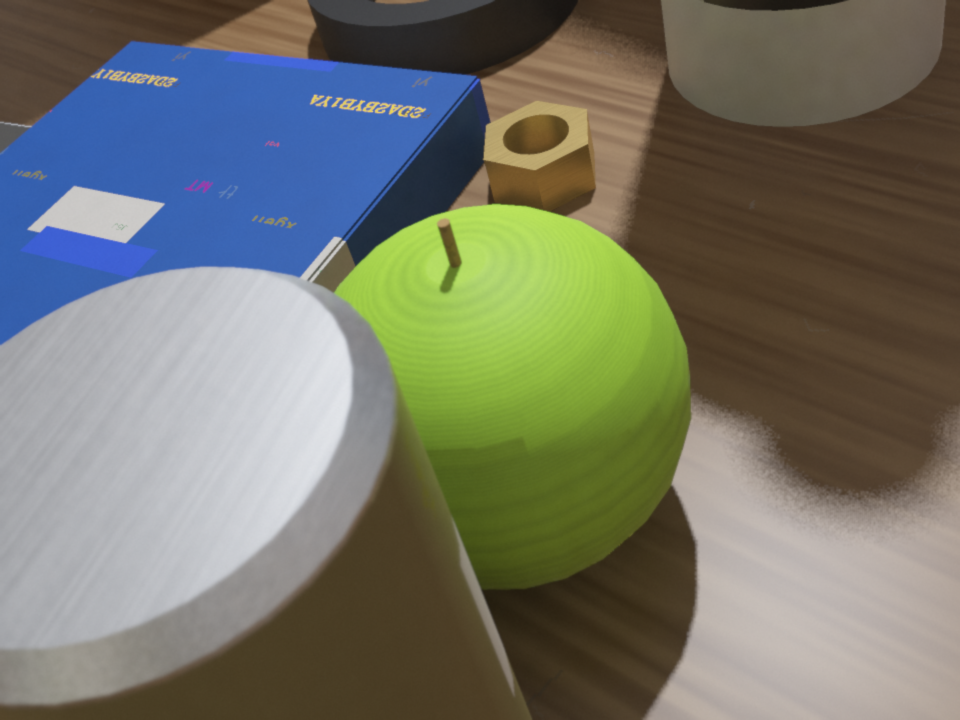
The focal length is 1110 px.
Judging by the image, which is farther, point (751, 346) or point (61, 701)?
point (751, 346)

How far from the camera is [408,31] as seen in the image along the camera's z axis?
0.395 meters

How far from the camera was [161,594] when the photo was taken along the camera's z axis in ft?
0.372

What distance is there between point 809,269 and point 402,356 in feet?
0.466

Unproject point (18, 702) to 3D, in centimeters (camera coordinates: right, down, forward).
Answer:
(-4.7, 3.5, 11.3)

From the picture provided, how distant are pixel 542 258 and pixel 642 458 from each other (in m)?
0.042

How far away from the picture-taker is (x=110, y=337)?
0.475 ft

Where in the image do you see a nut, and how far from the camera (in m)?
(545, 170), 0.330 m

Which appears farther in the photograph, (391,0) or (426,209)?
(391,0)

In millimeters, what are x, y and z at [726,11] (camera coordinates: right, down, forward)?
(72, -102, 325)

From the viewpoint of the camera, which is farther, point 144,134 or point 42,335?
point 144,134

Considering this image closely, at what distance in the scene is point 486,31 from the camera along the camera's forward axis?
0.397m

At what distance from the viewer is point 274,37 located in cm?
46.1

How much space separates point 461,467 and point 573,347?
3.0 cm

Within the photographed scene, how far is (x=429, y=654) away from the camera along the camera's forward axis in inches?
5.59

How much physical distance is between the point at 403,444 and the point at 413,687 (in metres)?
0.032

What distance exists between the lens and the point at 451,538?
0.498 ft

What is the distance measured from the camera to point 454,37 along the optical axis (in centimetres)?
39.6
